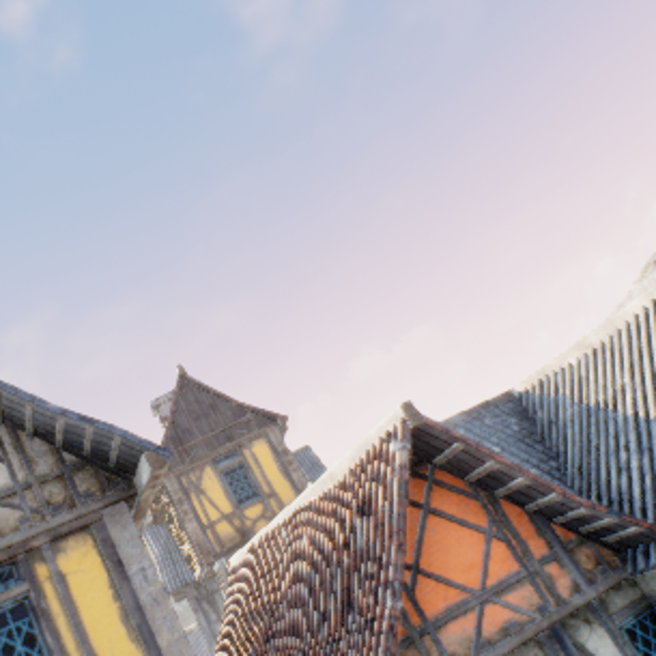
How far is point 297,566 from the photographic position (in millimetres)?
10944

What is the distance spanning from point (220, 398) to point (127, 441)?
586 inches

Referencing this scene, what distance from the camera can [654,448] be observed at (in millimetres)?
10190

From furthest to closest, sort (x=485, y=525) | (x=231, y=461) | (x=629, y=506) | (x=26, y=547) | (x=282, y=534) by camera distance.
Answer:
(x=231, y=461)
(x=282, y=534)
(x=629, y=506)
(x=485, y=525)
(x=26, y=547)

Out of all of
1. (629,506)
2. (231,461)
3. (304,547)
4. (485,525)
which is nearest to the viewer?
(485,525)

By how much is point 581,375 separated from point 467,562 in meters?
4.59

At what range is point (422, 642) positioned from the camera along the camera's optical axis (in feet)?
26.8

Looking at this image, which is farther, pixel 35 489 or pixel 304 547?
pixel 304 547

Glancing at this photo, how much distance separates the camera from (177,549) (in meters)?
25.0

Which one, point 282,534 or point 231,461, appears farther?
point 231,461

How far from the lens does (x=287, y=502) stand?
21.4 meters

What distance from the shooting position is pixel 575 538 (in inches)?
380

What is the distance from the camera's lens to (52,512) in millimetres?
7917

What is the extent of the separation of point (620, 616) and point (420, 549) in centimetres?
311

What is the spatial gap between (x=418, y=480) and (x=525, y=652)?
2519 mm

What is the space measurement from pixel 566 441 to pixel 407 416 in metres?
4.33

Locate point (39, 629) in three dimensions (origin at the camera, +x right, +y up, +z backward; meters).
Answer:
(-3.37, -3.56, -7.29)

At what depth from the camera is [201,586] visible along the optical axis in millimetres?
23947

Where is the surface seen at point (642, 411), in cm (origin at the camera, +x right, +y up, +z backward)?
(415, -126, -1058)

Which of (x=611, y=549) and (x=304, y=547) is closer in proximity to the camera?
(x=611, y=549)

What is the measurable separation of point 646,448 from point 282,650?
5.99m

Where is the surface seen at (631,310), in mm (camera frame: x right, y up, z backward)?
(4331, 144, -11559)

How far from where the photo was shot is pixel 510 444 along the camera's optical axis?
41.0 feet
